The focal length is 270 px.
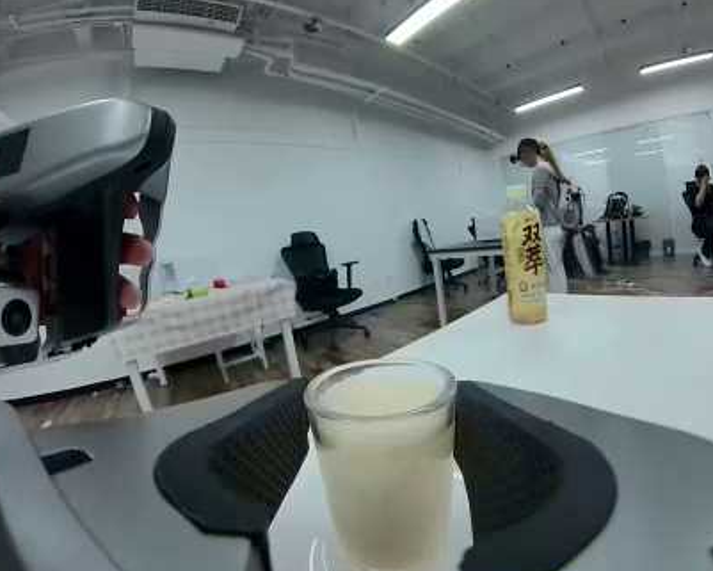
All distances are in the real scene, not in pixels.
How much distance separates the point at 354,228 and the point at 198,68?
2512 mm

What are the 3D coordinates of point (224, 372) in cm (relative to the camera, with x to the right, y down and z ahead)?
(-112.2, 75.8, 218.4)

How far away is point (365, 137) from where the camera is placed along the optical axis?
333.7 cm

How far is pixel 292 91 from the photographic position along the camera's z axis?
8.889 feet

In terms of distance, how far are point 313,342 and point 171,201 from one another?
1916 mm

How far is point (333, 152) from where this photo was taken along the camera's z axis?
121.63 inches

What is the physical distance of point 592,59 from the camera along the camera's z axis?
2.652m

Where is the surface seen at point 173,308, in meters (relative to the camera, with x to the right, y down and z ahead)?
(-0.956, 0.140, 1.283)

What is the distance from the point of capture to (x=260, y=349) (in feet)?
7.873

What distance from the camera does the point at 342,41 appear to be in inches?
100.33

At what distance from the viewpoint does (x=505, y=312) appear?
1.397 feet

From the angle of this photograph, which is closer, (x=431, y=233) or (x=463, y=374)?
(x=463, y=374)

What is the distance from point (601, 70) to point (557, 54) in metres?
1.124

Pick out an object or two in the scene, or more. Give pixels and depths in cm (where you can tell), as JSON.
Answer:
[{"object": "yellow bottle", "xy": [528, 260], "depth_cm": 33.7}, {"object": "white bench", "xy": [699, 363]}, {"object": "cup", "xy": [381, 495]}]

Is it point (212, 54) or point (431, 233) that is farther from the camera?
point (431, 233)

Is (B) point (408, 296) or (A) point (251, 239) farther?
(B) point (408, 296)

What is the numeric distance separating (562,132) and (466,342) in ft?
19.620

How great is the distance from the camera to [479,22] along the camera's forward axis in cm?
237.4
